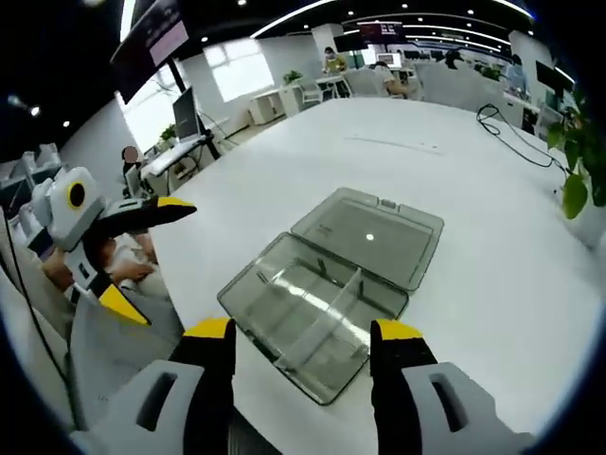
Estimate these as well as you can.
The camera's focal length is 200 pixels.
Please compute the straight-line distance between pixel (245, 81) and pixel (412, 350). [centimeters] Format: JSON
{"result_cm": 548.8}

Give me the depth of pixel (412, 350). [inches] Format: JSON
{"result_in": 2.6}

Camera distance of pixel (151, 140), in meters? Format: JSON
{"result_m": 3.006}

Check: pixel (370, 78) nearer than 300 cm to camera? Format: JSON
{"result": true}

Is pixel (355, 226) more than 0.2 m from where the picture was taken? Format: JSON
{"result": true}

